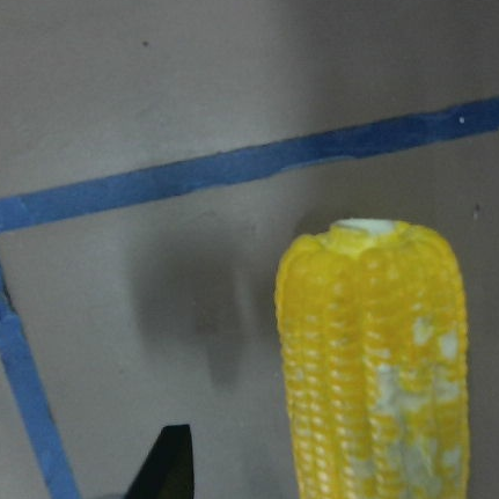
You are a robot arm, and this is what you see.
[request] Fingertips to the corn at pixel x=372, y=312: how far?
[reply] My estimate: 5.0 cm.
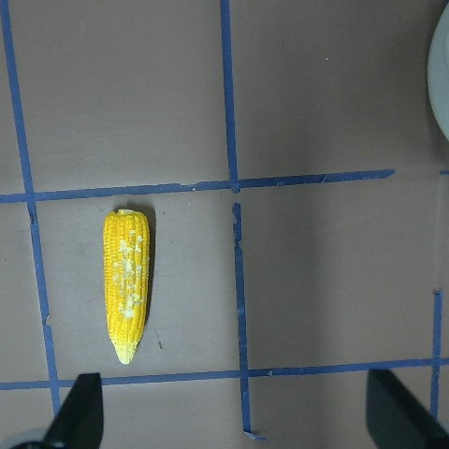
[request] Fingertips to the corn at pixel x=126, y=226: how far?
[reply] My estimate: 32.6 cm.
